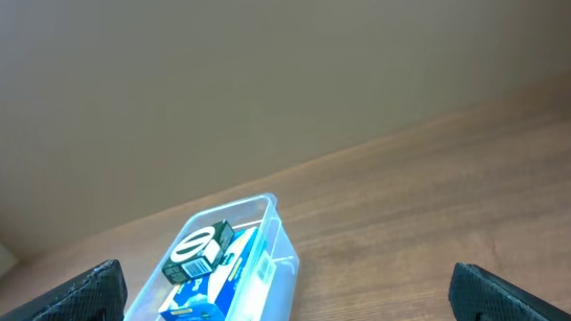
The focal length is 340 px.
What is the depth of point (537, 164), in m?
0.40
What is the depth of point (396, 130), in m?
0.63
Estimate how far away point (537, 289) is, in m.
0.28
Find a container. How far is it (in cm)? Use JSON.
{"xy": [259, 312], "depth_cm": 32.3}
